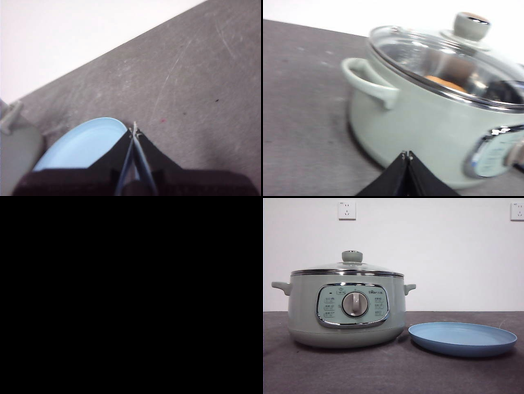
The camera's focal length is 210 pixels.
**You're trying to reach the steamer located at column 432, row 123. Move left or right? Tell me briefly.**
For the steamer located at column 432, row 123, it's right.

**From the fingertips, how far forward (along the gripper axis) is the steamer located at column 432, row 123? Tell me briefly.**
8.3 centimetres from the fingertips.

